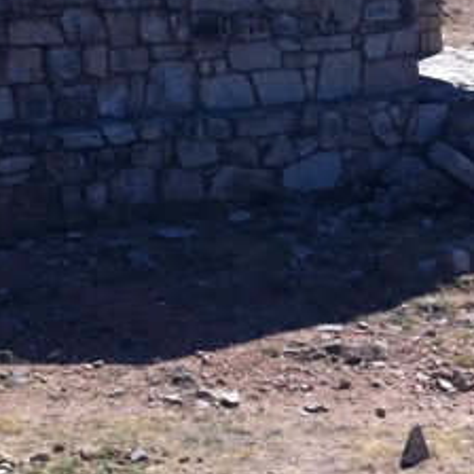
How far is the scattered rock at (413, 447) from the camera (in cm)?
719.5
